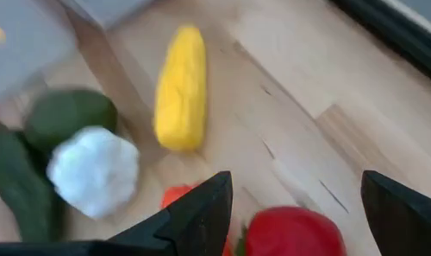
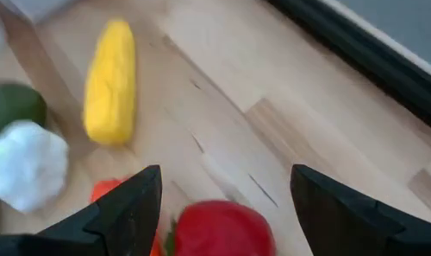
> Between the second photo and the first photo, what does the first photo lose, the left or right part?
right
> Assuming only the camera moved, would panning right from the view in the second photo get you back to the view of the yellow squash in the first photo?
no
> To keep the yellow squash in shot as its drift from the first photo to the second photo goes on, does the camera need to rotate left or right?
left
